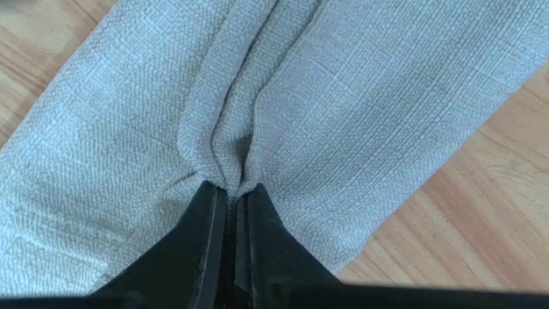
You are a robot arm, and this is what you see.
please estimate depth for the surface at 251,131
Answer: 14.1cm
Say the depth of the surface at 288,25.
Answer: 13.4cm
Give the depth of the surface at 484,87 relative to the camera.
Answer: 14.7cm
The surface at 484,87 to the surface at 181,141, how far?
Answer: 7.8cm
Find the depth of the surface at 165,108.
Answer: 14.0cm
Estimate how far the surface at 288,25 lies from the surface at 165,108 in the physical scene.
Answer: 3.7cm
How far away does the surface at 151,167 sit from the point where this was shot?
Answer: 14.6cm
